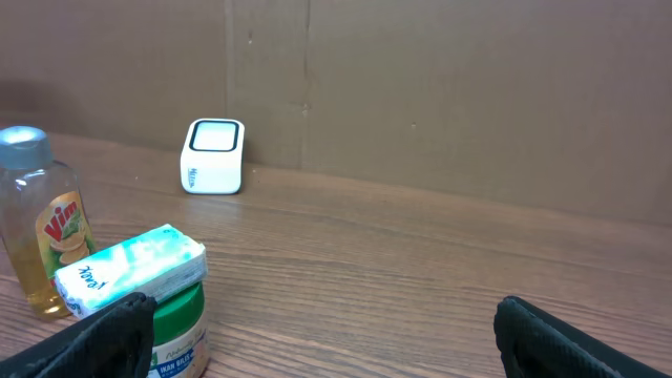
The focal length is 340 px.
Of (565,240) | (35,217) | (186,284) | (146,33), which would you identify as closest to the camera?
(186,284)

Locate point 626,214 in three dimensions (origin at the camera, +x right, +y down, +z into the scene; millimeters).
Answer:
(502, 47, 577)

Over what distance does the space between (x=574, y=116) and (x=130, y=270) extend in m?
0.622

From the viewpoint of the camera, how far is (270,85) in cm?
60.1

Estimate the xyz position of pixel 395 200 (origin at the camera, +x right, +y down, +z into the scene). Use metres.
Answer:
(0.105, 0.021, 0.575)

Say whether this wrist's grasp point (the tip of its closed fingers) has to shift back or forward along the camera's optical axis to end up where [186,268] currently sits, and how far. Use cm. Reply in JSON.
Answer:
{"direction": "forward", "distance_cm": 13.1}

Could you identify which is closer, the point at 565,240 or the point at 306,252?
the point at 306,252

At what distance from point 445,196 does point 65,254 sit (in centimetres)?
53.6

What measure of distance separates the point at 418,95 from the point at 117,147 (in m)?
0.592

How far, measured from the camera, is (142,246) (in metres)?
0.230

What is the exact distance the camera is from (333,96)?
1.929 ft

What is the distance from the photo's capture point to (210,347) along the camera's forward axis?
0.290 metres

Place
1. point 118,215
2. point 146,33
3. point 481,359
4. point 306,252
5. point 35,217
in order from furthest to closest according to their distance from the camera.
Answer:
point 146,33 > point 118,215 > point 306,252 > point 481,359 > point 35,217

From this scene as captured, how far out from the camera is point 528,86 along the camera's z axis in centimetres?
52.7

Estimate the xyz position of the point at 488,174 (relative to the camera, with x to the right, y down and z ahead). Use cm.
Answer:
(27.1, -2.2, 59.1)

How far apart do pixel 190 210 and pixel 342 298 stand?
10.45 inches

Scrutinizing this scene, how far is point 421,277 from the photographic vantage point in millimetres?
397

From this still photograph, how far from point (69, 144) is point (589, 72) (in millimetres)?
925

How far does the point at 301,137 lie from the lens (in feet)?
2.058

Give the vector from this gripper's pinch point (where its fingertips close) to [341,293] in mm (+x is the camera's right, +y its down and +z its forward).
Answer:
(10, 78, 267)

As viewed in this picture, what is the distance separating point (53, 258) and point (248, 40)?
438 mm

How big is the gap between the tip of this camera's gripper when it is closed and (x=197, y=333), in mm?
191

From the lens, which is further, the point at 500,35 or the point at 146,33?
the point at 146,33

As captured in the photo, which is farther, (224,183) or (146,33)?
(146,33)

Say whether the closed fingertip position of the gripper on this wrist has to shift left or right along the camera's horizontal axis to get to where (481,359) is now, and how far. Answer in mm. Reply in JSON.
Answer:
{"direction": "right", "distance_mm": 133}

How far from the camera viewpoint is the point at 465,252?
1.487 ft

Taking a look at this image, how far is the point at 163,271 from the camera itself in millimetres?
213
